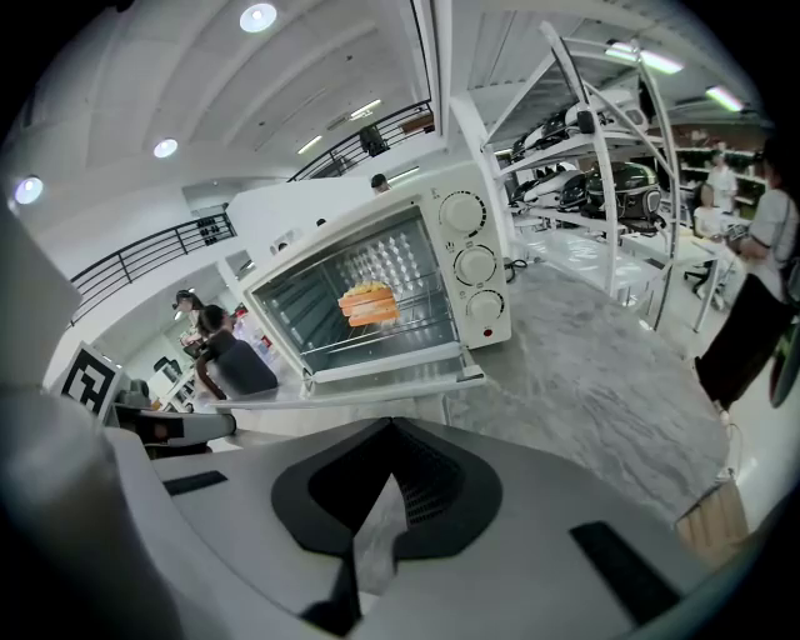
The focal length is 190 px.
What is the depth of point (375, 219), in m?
0.211
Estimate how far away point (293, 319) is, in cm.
37.6
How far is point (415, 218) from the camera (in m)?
0.242
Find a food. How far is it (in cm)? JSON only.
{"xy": [369, 305], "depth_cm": 32.8}
